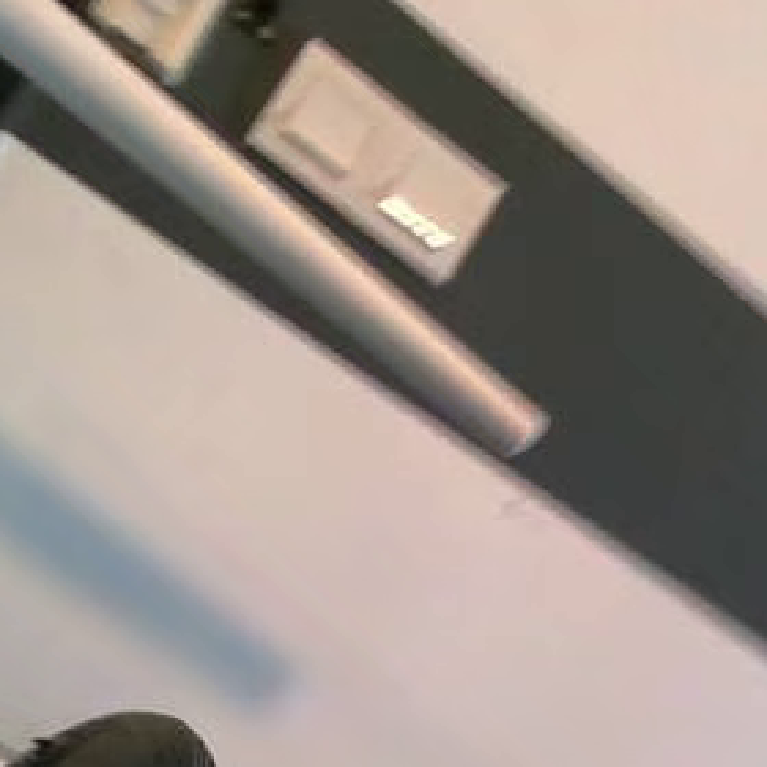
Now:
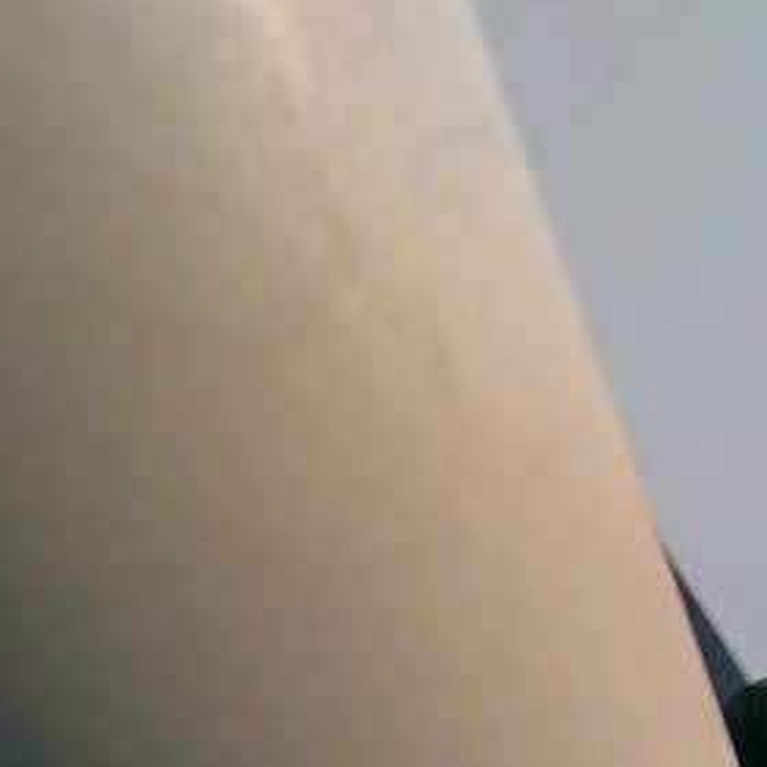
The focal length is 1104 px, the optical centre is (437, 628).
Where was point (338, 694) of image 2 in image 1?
out of view
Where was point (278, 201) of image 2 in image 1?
out of view
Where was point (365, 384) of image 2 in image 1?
out of view
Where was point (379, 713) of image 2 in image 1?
out of view
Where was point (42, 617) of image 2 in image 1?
out of view
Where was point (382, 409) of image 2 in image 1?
out of view
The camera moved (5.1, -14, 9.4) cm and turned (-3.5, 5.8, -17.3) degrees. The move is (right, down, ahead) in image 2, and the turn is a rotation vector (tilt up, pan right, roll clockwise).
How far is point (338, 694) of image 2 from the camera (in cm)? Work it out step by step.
Match in image 1: out of view, so can't triangulate
Depth by eye ~ 5.4 cm
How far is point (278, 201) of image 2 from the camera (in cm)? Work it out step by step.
Match in image 1: out of view, so can't triangulate
Depth by eye ~ 4.9 cm
